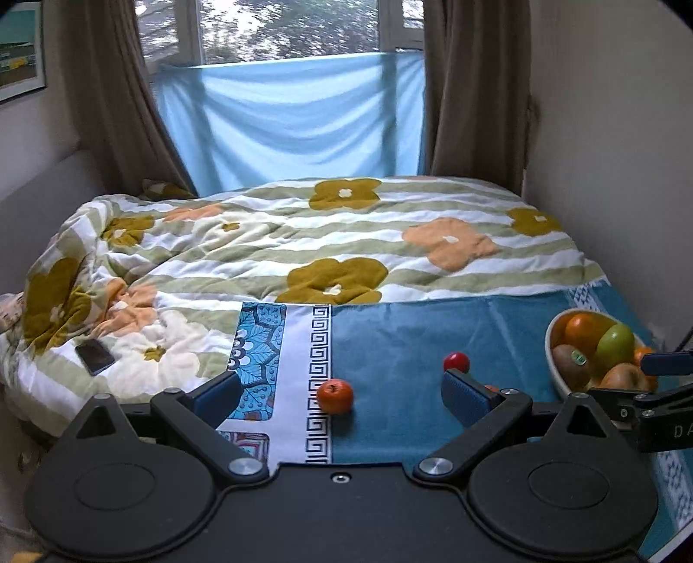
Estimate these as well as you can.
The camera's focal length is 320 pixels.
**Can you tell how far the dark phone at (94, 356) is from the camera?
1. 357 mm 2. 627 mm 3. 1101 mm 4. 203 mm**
2.

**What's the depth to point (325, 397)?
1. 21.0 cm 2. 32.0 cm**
2.

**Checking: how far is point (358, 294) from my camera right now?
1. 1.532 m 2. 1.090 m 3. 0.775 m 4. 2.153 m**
3.

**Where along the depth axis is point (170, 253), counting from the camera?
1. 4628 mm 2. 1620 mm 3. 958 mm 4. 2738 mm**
3.

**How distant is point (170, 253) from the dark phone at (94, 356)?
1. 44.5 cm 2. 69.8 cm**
1.

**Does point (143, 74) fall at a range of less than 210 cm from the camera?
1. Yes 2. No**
1.

